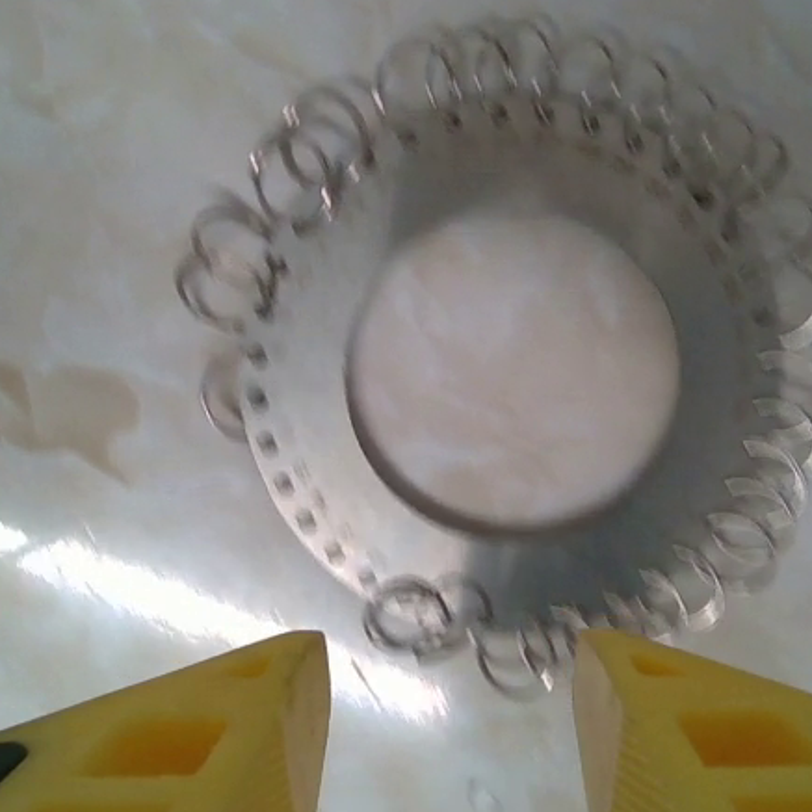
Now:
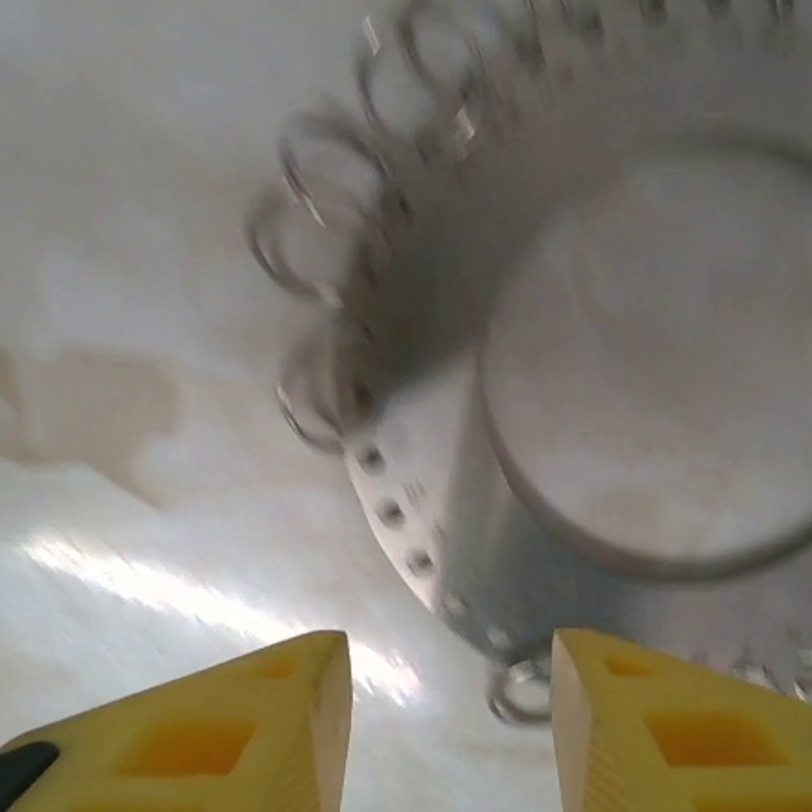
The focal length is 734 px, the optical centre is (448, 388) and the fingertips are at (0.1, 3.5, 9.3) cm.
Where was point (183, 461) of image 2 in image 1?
[141, 449]
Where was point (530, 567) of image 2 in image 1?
[392, 526]
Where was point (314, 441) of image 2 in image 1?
[228, 432]
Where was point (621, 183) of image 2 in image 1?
[443, 244]
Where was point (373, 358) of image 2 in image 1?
[266, 372]
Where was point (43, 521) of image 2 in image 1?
[42, 494]
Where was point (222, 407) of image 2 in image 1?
[166, 409]
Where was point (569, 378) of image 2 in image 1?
[414, 385]
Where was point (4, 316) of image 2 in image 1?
[17, 344]
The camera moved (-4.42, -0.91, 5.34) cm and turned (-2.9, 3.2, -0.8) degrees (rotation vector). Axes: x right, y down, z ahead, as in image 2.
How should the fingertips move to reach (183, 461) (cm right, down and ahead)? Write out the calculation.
Match in image 1: (141, 449)
Lens distortion: small
Corrected for the turn = (141, 449) rotated by (2.9, -3.2, 0.8) degrees = (92, 408)
Disparity in x = 92 - 183 = -91 px
Pixels from centre = 92 - 448 = -356 px
Depth = (focal length * move right - pixels from centre * move ahead) / disparity = (734 * (-4.42) - (-356) * 5.34) / (-91) = (-3244.28 - (-1901.04)) / (-91) = -1343.24 / (-91) = 14.8 cm
Right of the camera = (x - centre x) * depth / focal length = (183 - 448) * 14.8 / 734 = -5.3 cm
Down from the camera = (y - centre y) * depth / focal length = (461 - 388) * 14.8 / 734 = 1.5 cm
From the fingertips = (right, down, depth) - fingertips = (-5.3, 1.5, 14.8) - (0.1, 3.5, 9.3) = (-5.4, -2.0, 5.5) cm
Is that point where the fingertips would close? no
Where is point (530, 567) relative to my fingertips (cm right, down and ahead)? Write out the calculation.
Match in image 1: (392, 526)
Lens distortion: small
Corrected for the turn = (392, 526) rotated by (2.9, -3.2, 0.8) degrees = (350, 487)
Disparity in x = 350 - 530 = -180 px
Pixels from centre = 350 - 448 = -98 px
Depth = (focal length * move right - pixels from centre * move ahead) / disparity = (734 * (-4.42) - (-98) * 5.34) / (-180) = (-3244.28 - (-523.32)) / (-180) = -2720.96 / (-180) = 15.1 cm
Right of the camera = (x - centre x) * depth / focal length = (530 - 448) * 15.1 / 734 = 1.7 cm
Down from the camera = (y - centre y) * depth / focal length = (567 - 388) * 15.1 / 734 = 3.7 cm
From the fingertips = (right, down, depth) - fingertips = (1.7, 3.7, 15.1) - (0.1, 3.5, 9.3) = (1.6, 0.2, 5.8) cm
Is that point where the fingertips would close? no
